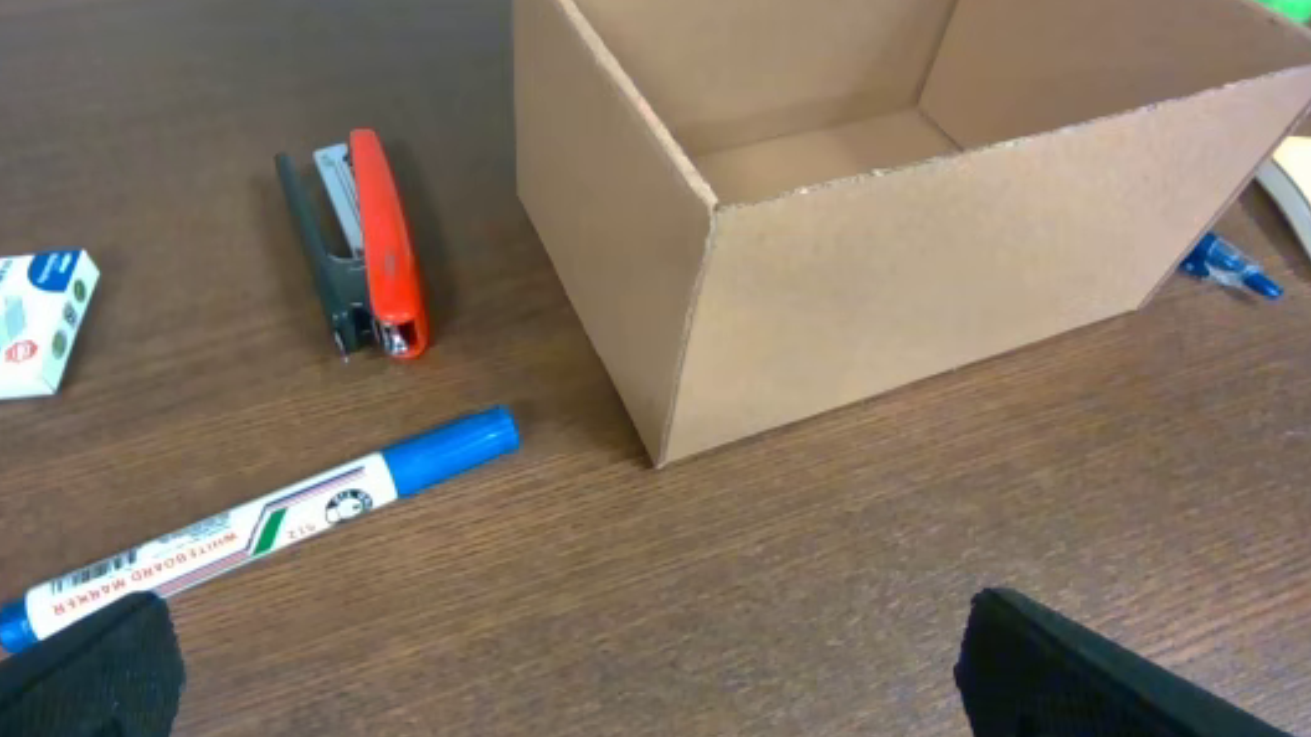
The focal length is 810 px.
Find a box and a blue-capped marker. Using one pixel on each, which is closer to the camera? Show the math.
Box: at (902, 112), depth: about 35.8 cm
Blue-capped marker: at (256, 529), depth: about 21.3 cm
Compare the depths: 21.3 < 35.8
Closer: blue-capped marker
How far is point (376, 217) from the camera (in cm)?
27.6
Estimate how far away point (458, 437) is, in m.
0.233
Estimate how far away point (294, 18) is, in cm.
39.6
